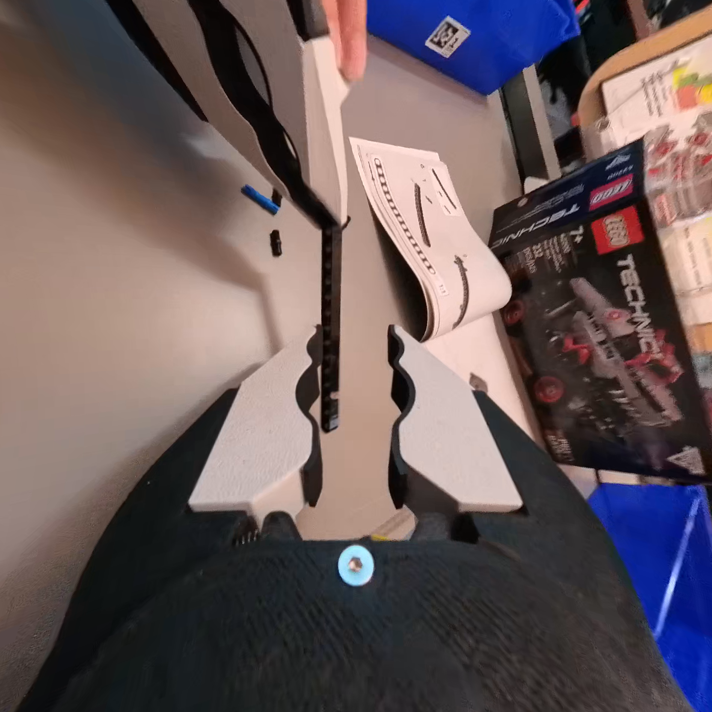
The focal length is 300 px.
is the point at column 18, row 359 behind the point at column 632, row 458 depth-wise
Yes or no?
No.
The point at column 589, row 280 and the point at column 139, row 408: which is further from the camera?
point at column 589, row 280
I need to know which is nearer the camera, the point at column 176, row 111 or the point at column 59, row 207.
point at column 59, row 207
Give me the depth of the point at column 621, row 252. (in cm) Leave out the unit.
26
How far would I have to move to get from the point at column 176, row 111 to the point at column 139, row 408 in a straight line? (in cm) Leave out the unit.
17
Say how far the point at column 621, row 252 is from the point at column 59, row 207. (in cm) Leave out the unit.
38
